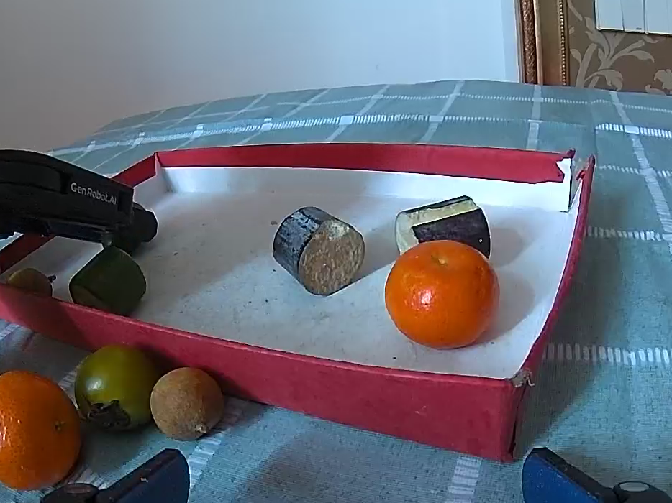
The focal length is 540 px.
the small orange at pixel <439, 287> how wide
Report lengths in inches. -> 1.7 inches
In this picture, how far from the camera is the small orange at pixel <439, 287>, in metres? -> 0.193 metres
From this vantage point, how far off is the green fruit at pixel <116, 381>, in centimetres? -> 18.3 centimetres
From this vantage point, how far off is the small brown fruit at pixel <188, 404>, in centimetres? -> 18.0 centimetres
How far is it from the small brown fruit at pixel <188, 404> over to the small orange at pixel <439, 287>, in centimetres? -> 9.9 centimetres
